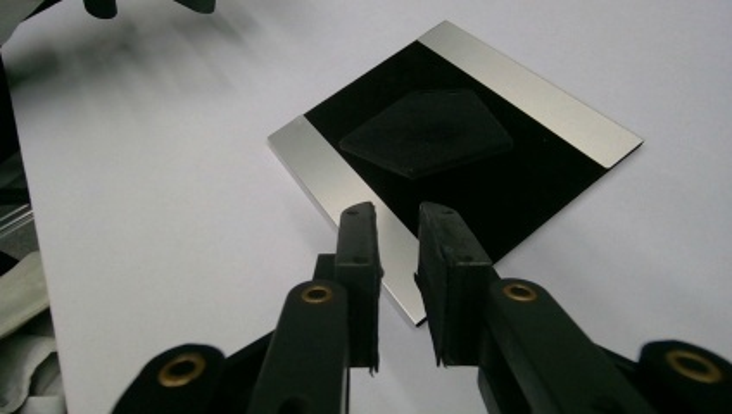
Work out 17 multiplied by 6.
102
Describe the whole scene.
A black gripper reaches in from the bottom over a plain white surface. In front of it lies a square panel, black in the middle with silver bands on two sides, and a dark, flat, angular shape rests on the black area. Some other items are partly visible along the left edge.
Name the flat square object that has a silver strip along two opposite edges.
A black and silver panel
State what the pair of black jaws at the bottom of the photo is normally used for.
Gripping and picking up objects
Say which is nearer to the lens: the point at <698, 19> or the point at <97, 378>.
point at <97, 378>
